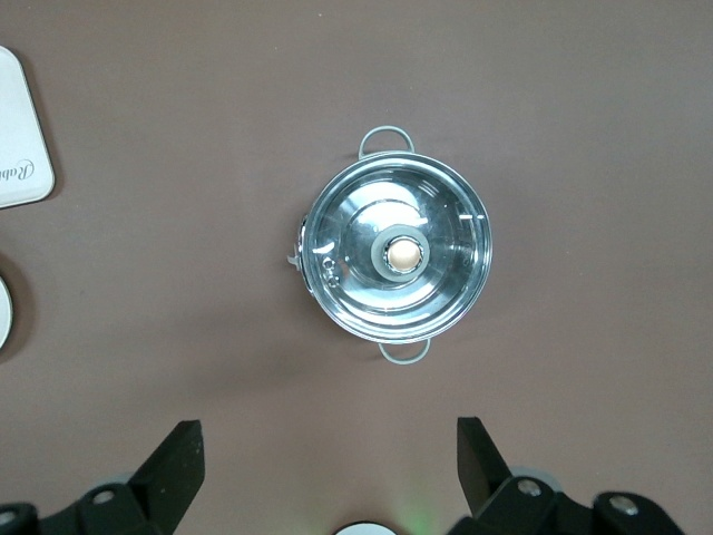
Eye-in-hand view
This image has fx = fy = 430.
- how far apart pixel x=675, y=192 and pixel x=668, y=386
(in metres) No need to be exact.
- Roughly 0.33 m.
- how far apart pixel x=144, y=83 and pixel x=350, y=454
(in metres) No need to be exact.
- Roughly 0.66 m.
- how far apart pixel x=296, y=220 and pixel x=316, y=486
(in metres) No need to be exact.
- Roughly 0.45 m.
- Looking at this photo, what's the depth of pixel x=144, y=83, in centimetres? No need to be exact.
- Roughly 63 cm.
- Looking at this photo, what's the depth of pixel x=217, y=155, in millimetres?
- Roughly 648 mm.
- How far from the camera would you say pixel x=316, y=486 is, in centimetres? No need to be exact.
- Roughly 72 cm.
